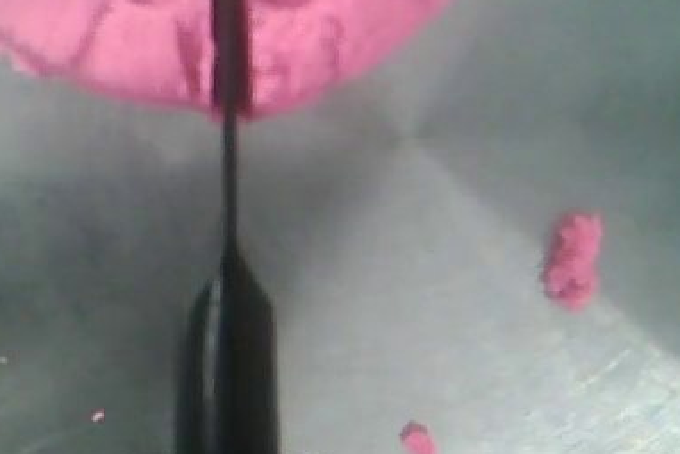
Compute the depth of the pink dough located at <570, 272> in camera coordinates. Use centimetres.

13.7

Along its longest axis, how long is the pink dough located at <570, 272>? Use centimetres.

1.5

